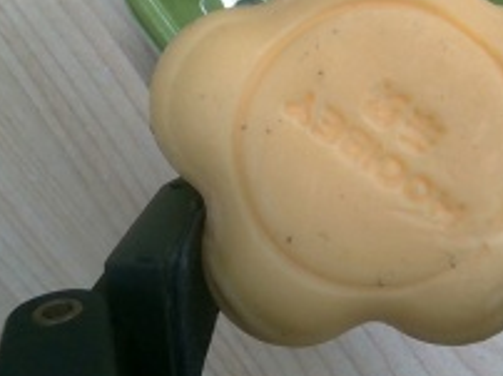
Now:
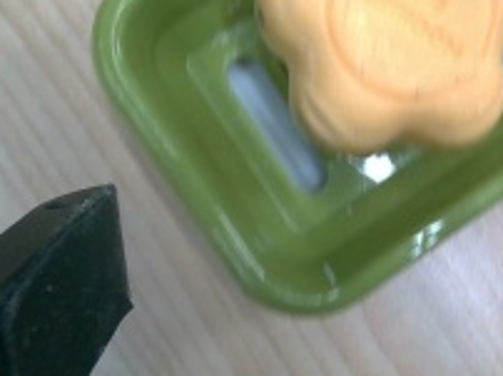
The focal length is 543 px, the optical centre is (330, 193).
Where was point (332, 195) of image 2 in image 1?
hidden
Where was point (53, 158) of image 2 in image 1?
[81, 98]
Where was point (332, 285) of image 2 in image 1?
hidden
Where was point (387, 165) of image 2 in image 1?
hidden
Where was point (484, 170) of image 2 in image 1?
moved
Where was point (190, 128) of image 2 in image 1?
hidden
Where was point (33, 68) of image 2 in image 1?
[63, 19]
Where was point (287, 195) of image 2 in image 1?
hidden
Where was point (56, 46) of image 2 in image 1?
out of view
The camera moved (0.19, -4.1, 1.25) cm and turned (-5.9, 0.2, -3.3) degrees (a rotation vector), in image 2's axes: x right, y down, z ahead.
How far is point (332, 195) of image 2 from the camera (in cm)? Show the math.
Same point in image 1: hidden, so can't triangulate
Depth ≈ 15.6 cm
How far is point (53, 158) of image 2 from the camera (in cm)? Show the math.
Same point in image 1: (81, 98)
Lens distortion: small
Without the rotation = (81, 98) rotated by (5.9, -0.2, 3.3) degrees = (80, 24)
Disparity in y = 24 − 158 = -134 px
Pixels from centre = 24 − 193 = -169 px
Depth = (focal length × move down − pixels from centre × move ahead) / disparity = (543 × (-4.1) − (-169) × 1.25) / (-134) = (-2226.3 − (-211.25)) / (-134) = -2015.05 / (-134) = 15.0 cm
